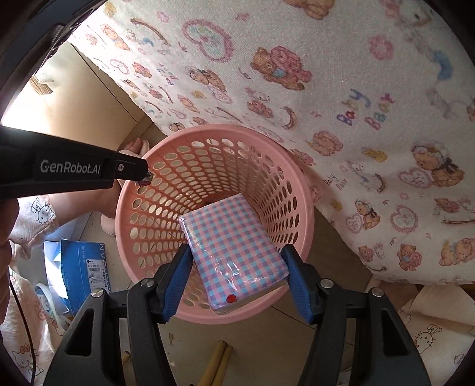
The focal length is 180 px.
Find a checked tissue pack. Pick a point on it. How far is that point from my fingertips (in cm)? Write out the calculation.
Where the fingertips would meet: pixel (238, 250), depth ~ 12.9 cm
Checked tissue pack: pixel (240, 266), depth ~ 10.0 cm
Forward = object depth - fingertip depth = 10.0 - 12.9 = -2.9 cm
Right of the fingertips ~ 0.0 cm
Down from the fingertips ~ 0.1 cm
Straight-line distance = sqrt(forward**2 + right**2 + down**2) = sqrt((-2.9)**2 + 0.0**2 + 0.1**2) = 2.9 cm
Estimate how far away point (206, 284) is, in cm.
9.5
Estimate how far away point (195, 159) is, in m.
0.28
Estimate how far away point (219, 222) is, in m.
0.12
